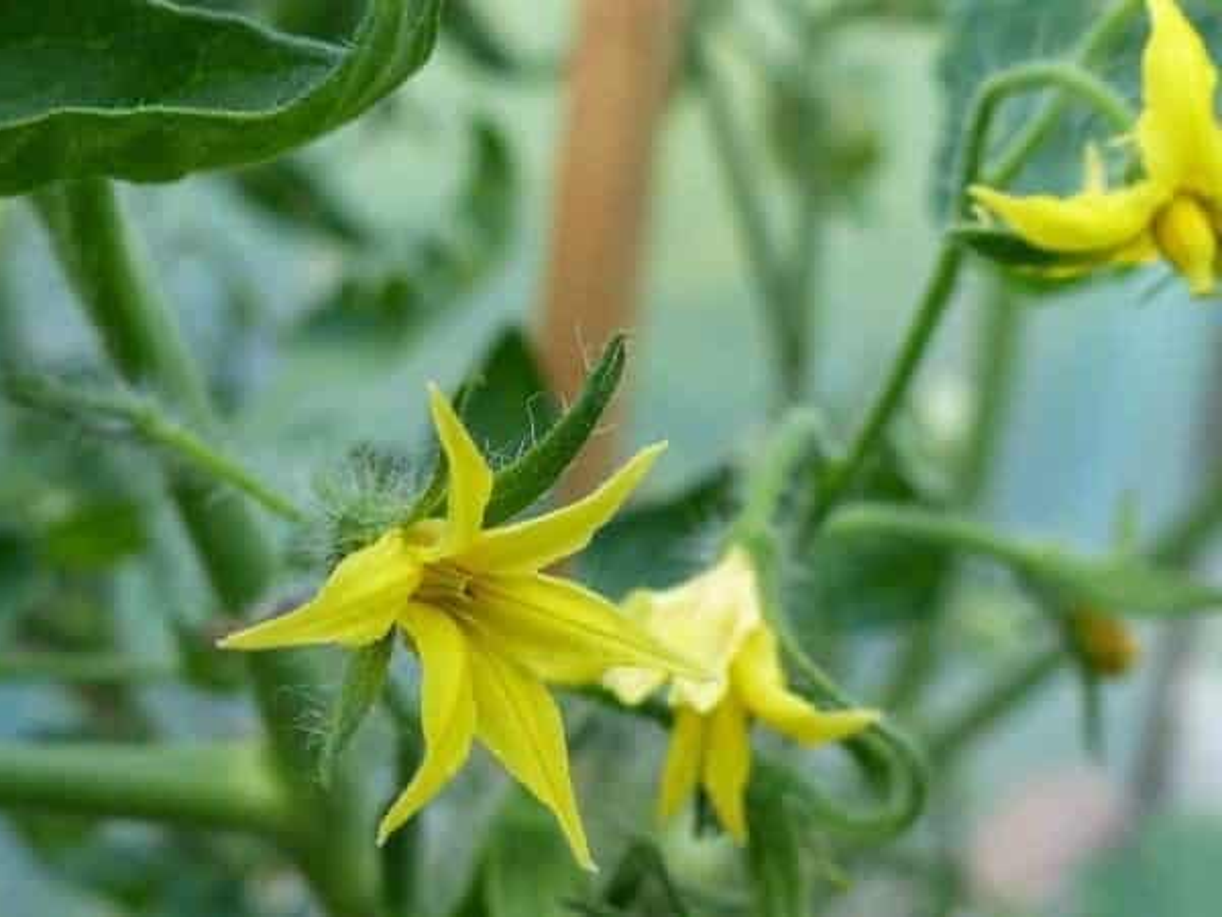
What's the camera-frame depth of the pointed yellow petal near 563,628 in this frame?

around 18.9 cm

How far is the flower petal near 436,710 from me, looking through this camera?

around 18.4 cm

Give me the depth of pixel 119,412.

around 22.1 cm

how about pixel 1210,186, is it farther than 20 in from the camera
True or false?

false

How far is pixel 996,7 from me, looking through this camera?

around 24.8 cm

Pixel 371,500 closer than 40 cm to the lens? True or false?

true

